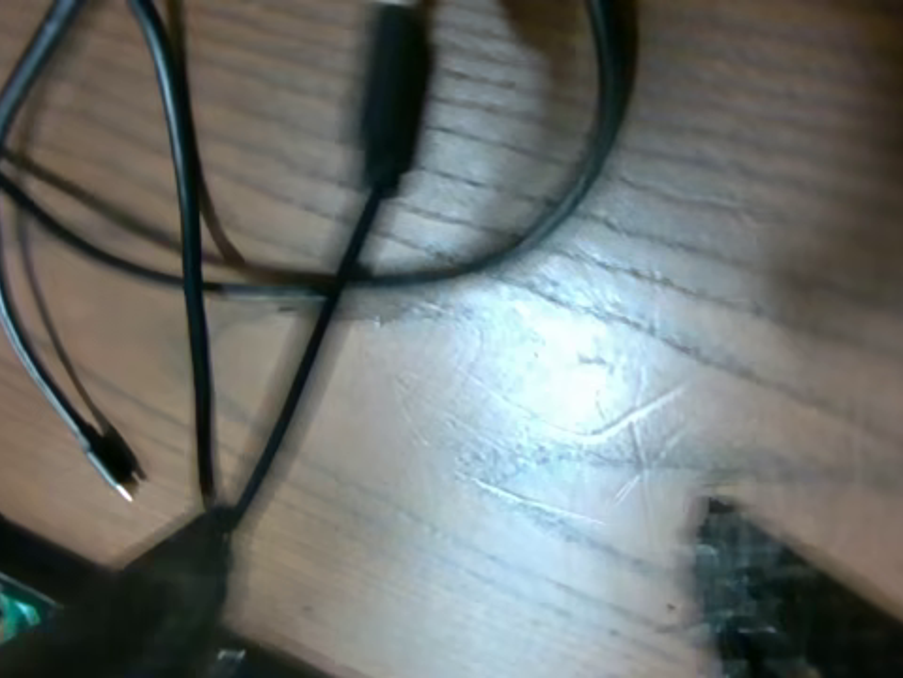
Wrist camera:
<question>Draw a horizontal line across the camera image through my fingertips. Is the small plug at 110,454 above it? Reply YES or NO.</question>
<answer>YES</answer>
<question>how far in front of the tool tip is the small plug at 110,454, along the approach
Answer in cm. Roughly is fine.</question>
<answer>12</answer>
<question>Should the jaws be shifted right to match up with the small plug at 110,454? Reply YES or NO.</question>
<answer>NO</answer>
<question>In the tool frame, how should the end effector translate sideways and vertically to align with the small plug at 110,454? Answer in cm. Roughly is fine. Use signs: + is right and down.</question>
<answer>[-13, 6]</answer>
